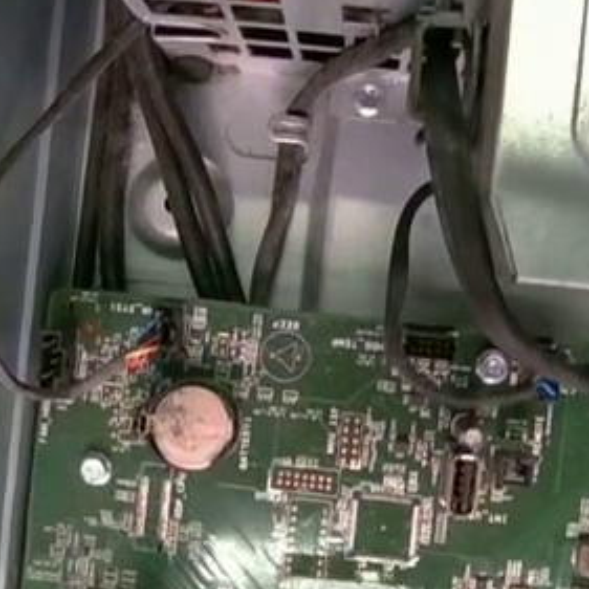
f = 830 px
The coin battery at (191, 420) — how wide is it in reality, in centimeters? 2.1 cm
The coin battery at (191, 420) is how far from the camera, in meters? 0.199 m
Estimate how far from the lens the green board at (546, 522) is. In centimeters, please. 20.3 cm
